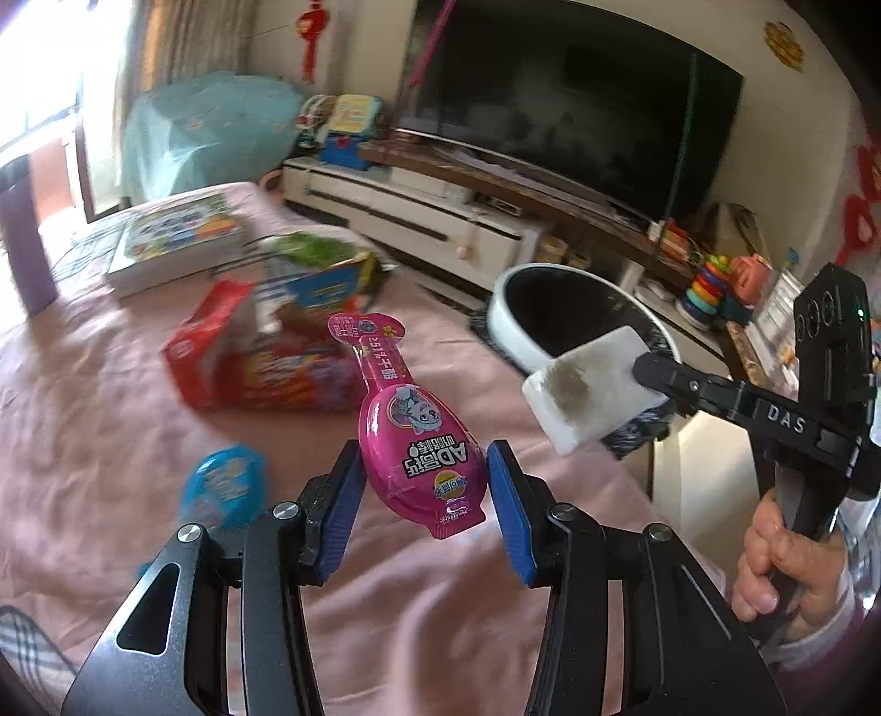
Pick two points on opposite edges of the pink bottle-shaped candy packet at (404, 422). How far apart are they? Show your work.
Real size ≈ 3.4 cm
Endpoints: (358, 434), (451, 411)
Size in the image = √((451 - 358)² + (434 - 411)²) = 96 px
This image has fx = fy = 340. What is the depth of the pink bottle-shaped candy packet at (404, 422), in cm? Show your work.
Depth = focal length × real size / size in the image = 340 × 3.4 / 96 = 12.0 cm
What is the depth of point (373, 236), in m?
1.28
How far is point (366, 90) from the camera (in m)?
1.26
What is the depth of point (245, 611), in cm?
4.3
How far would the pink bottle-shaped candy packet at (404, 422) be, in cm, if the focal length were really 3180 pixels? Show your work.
Depth = focal length × real size / size in the image = 3180 × 3.4 / 96 = 112.6 cm
